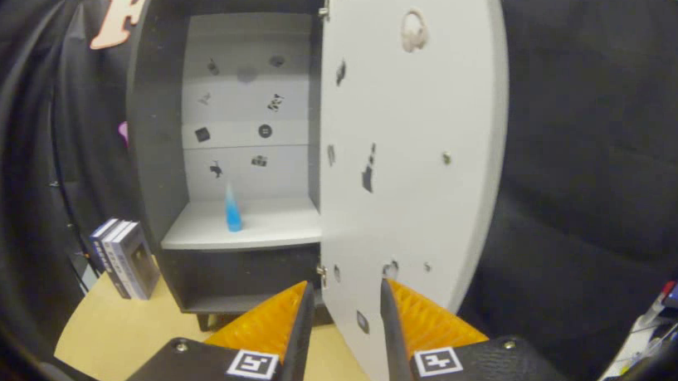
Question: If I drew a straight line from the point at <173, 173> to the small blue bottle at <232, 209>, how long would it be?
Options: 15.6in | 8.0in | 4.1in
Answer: 8.0in

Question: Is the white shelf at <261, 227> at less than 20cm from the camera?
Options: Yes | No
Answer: No

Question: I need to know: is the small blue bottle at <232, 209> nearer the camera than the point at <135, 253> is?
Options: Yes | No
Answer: Yes

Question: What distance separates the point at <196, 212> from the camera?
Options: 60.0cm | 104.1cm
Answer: 60.0cm

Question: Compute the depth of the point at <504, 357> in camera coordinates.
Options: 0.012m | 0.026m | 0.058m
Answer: 0.058m

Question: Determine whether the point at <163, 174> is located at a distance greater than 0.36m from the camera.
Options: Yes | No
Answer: Yes

